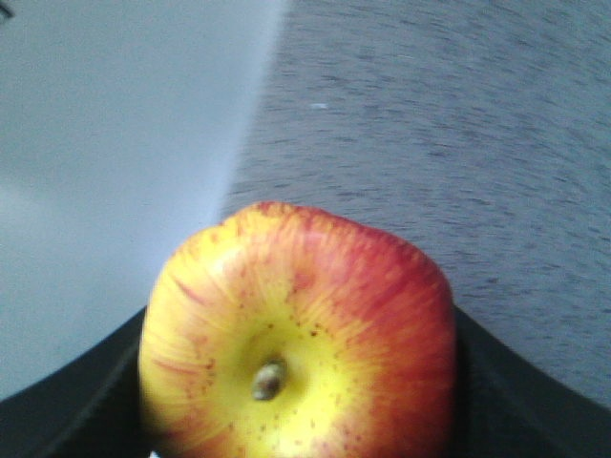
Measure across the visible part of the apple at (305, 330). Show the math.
True span ≈ 5.8 cm
Endpoints: (143, 330), (454, 330)
Apparent span = 454 - 143 = 311 px
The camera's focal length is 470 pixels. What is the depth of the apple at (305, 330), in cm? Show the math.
Distance from the camera = focal length × true span / apparent span = 470 × 5.8 / 311 = 8.8 cm
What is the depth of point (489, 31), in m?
0.260
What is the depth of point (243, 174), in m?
0.253
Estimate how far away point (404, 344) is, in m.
0.084
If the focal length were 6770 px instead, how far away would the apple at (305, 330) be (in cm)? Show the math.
Distance from the camera = focal length × true span / apparent span = 6770 × 5.8 / 311 = 126.3 cm
